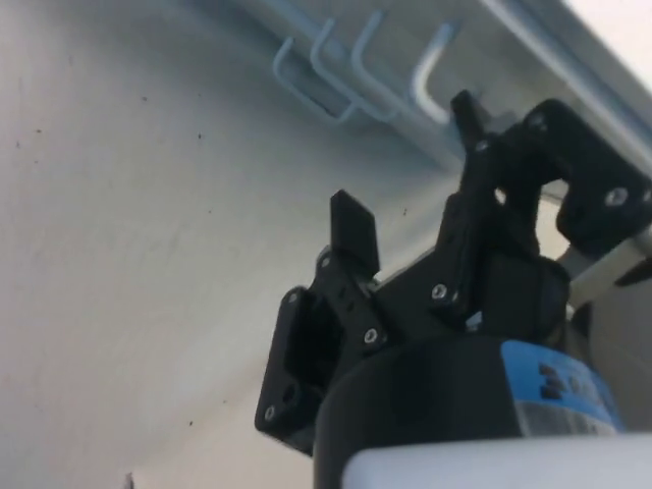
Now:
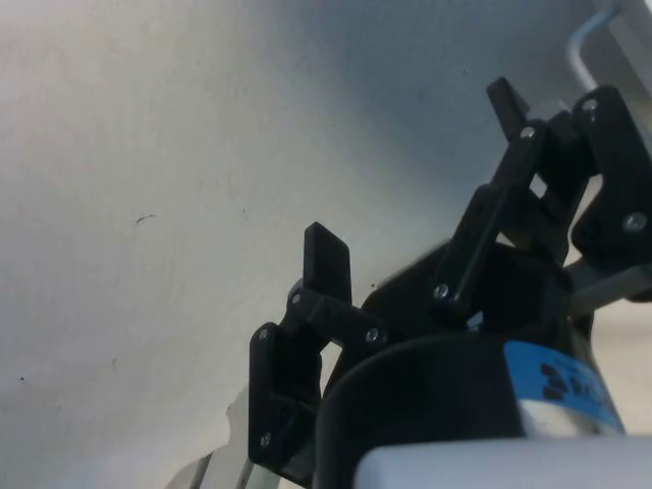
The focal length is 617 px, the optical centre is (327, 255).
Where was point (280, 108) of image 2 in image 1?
[32, 303]
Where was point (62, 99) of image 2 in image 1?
out of view
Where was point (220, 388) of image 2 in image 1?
out of view
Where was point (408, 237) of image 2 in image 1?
[209, 370]
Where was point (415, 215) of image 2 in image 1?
[208, 349]
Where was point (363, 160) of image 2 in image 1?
[137, 320]
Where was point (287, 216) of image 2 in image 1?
[80, 393]
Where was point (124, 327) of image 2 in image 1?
out of view
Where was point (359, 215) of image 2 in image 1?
[153, 368]
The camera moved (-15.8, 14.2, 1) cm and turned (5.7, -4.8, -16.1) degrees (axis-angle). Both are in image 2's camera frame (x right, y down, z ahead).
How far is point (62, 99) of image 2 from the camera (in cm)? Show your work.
Same point in image 1: out of view, so can't triangulate
Estimated depth ≈ 46.5 cm
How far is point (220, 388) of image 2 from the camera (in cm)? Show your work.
Same point in image 1: out of view, so can't triangulate
Estimated depth ≈ 53.9 cm
